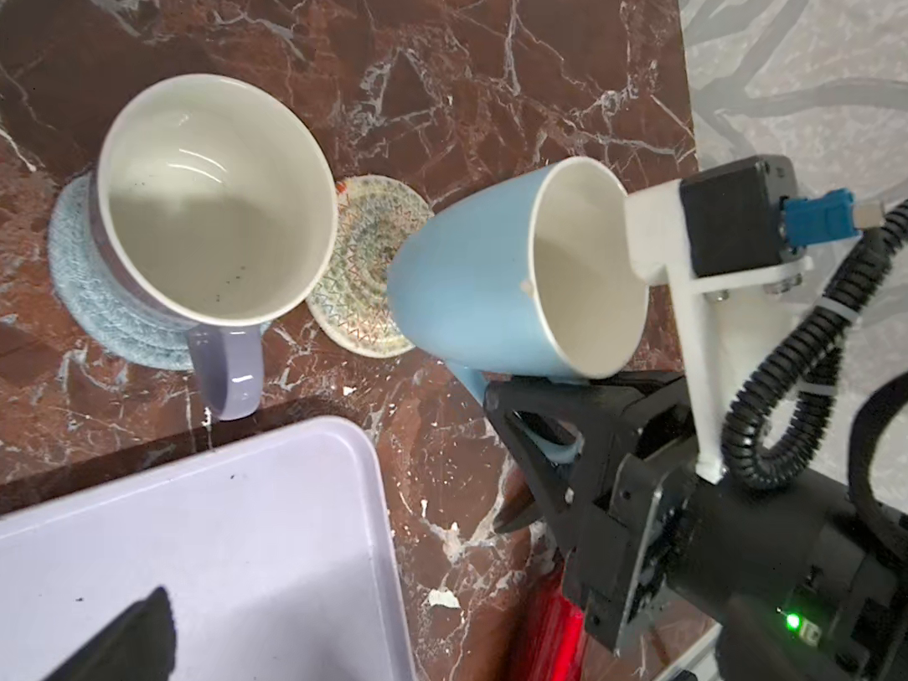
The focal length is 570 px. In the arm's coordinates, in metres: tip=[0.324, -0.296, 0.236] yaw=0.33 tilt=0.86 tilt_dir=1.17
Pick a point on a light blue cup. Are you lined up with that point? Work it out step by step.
Light blue cup: at (471, 279)
Where the gripper would land if lowered vertically: (149, 481)
Gap right in the image ≈ 0.085 m
Gap up in the image ≈ 0.080 m
Image right, in the arm's axes = (cos(yaw), sin(yaw)) = (cos(0.33), sin(0.33)) = (0.946, 0.324)
Image up, in the arm's axes = (-sin(yaw), cos(yaw)) = (-0.324, 0.946)
Move = gap right × image right + gap up × image up = 0.085 × (0.946, 0.324) + 0.080 × (-0.324, 0.946) = (0.054, 0.103) m
Goal = tip + move = (0.324, -0.296) + (0.054, 0.103) = (0.378, -0.193) m
Distance to move = √(0.054² + 0.103²) = 0.116 m
Lined up (within 0.02 m)? 0.116 ≥ 0.02, so no
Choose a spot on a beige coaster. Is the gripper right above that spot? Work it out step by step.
Beige coaster: at (370, 245)
Where the gripper would land if lowered vertically: (149, 481)
Gap right in the image ≈ 0.115 m
Gap up in the image ≈ 0.121 m
Image right, in the arm's axes = (cos(yaw), sin(yaw)) = (cos(0.33), sin(0.33)) = (0.946, 0.324)
Image up, in the arm's axes = (-sin(yaw), cos(yaw)) = (-0.324, 0.946)
Move = gap right × image right + gap up × image up = 0.115 × (0.946, 0.324) + 0.121 × (-0.324, 0.946) = (0.070, 0.152) m
Goal = tip + move = (0.324, -0.296) + (0.070, 0.152) = (0.394, -0.144) m
Distance to move = √(0.070² + 0.152²) = 0.167 m
Lined up (within 0.02 m)? 0.167 ≥ 0.02, so no
